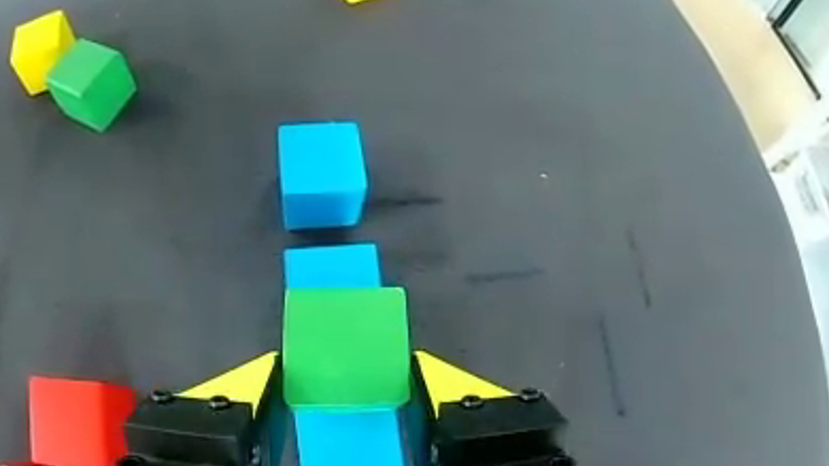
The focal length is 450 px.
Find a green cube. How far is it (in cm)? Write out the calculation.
Location: (345, 337)
Edges: (283, 348), (409, 348)
Size in pixels = 409 - 283 = 126 px
True size ≈ 3.0 cm
Distance = focal length × true size / size in pixels = 450 × 3.0 / 126 = 10.7 cm
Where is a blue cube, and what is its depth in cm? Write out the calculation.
Location: (322, 173)
Edges: (319, 124), (325, 226)
Size in pixels = √((325 - 319)² + (226 - 124)²) = 102 px
True size ≈ 3.9 cm
Distance = focal length × true size / size in pixels = 450 × 3.9 / 102 = 17.2 cm
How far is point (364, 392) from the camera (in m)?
0.10
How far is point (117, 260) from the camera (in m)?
0.16
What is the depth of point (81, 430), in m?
0.11
